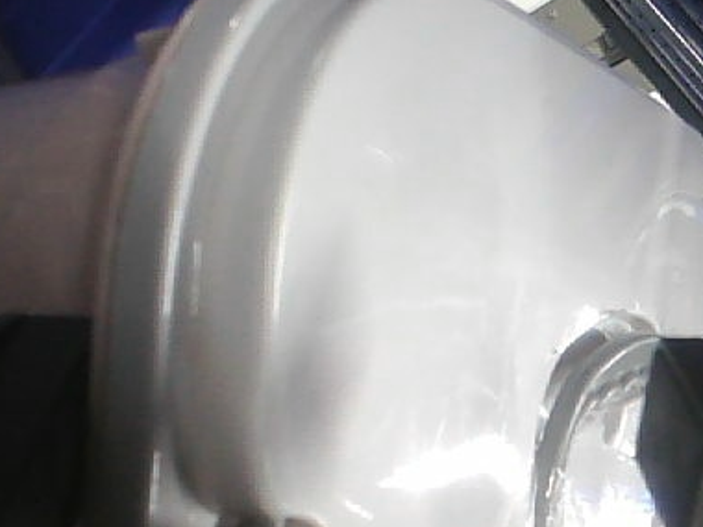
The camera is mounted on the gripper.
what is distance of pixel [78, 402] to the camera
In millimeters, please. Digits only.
102
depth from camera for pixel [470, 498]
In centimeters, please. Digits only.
13.4
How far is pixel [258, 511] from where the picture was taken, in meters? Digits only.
0.107
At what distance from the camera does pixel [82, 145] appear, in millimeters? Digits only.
120
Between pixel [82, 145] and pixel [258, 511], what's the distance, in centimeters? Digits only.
5.2
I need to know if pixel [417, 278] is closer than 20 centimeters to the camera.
yep
